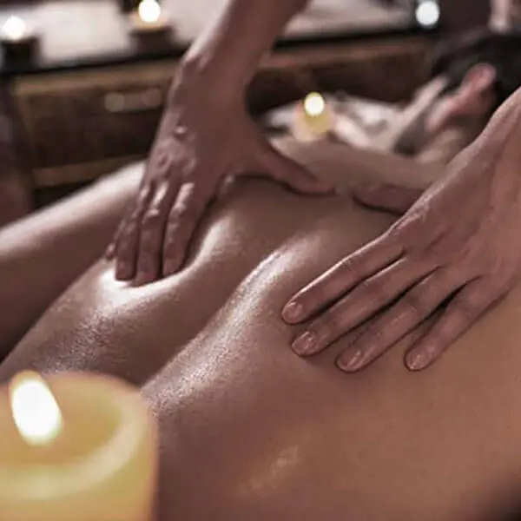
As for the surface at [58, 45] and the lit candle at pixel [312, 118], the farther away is the surface at [58, 45].
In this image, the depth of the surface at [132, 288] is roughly 1.38m.
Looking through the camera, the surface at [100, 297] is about 1.38m away.
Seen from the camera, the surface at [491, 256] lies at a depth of 1.26m.
